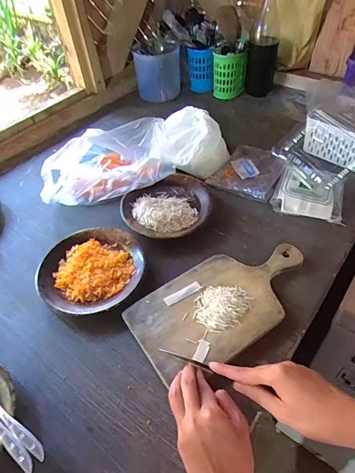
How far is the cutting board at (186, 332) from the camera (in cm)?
54.2
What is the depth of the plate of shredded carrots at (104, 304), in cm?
59.4
